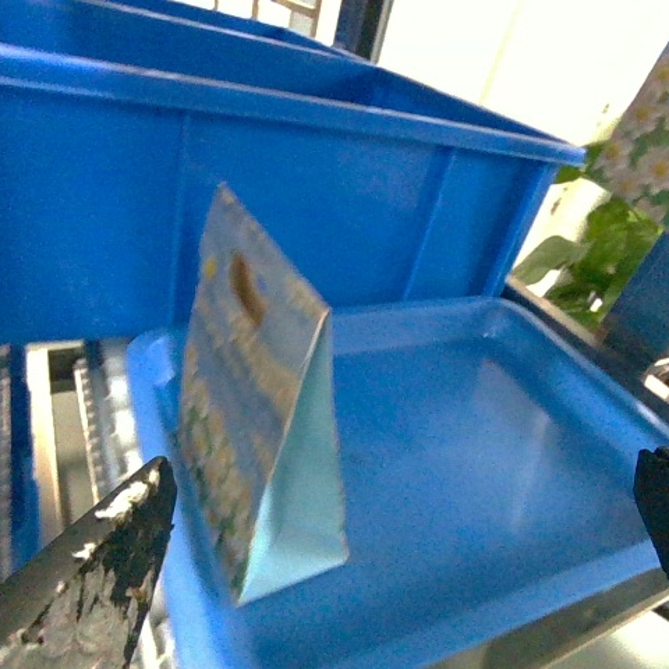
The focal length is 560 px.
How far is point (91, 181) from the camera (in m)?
0.311
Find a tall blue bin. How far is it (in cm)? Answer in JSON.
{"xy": [75, 131], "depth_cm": 29.2}
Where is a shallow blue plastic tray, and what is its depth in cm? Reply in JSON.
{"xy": [491, 445], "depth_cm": 40.2}
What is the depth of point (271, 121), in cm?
34.0
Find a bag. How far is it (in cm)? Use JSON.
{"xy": [258, 432], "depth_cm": 22.8}
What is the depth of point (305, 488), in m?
0.230
